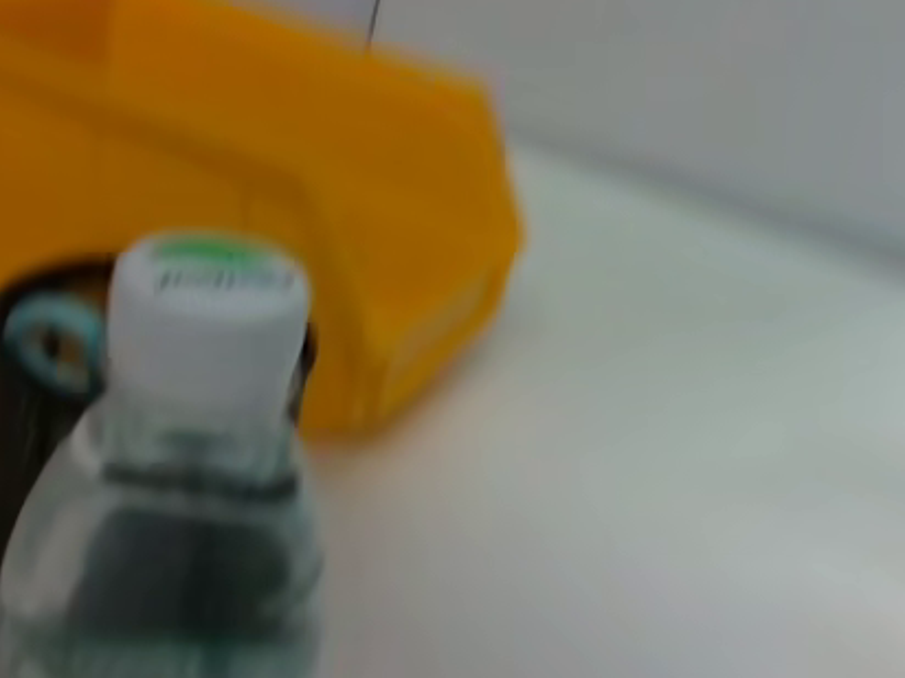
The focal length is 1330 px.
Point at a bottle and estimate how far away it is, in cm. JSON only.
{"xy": [157, 622], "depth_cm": 22.8}
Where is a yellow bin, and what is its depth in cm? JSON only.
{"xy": [97, 106], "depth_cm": 46.6}
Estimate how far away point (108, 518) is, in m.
0.220
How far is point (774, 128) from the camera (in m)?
0.825
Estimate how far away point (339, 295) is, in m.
0.453
